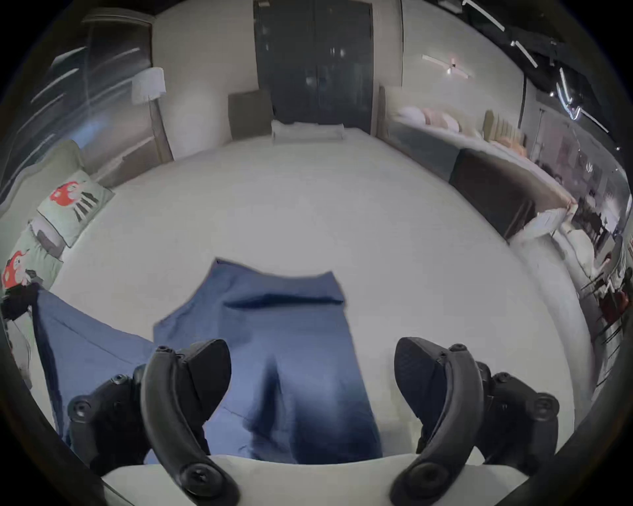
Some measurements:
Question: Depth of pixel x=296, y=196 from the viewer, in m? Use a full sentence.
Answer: Relative to the camera, pixel x=296, y=196 sits at a depth of 0.35 metres.

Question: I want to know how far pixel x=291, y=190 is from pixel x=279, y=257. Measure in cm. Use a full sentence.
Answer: Pixel x=291, y=190 and pixel x=279, y=257 sit about 19 centimetres from each other.

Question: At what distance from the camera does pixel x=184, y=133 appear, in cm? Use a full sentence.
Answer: The z-distance from the camera to pixel x=184, y=133 is 167 centimetres.

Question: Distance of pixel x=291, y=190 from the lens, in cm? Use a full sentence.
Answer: Seen from the camera, pixel x=291, y=190 lies at a depth of 37 centimetres.

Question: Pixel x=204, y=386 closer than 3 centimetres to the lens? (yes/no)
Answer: No.

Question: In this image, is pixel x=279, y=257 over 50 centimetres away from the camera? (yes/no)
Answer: No.

